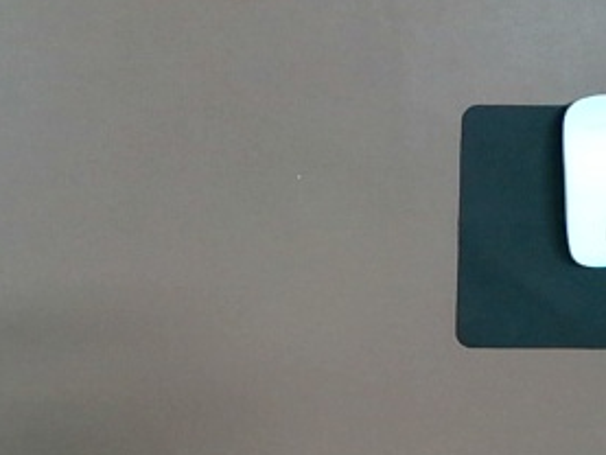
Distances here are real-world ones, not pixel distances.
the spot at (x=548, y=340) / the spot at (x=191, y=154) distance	27.0 cm
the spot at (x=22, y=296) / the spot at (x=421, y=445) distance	28.9 cm
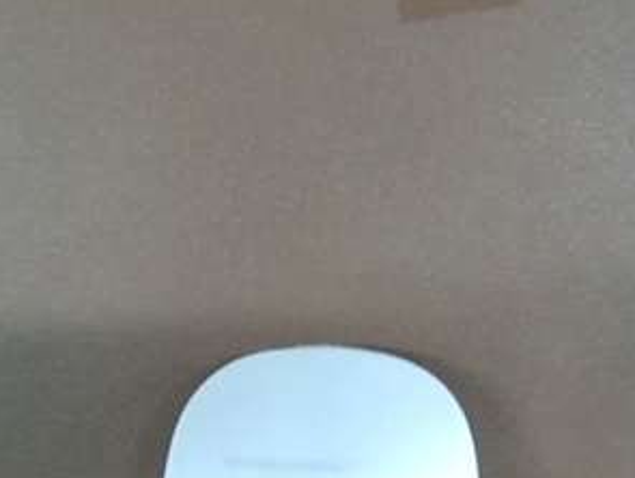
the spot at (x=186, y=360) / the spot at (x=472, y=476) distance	6.0 cm
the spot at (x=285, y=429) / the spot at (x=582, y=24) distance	9.6 cm
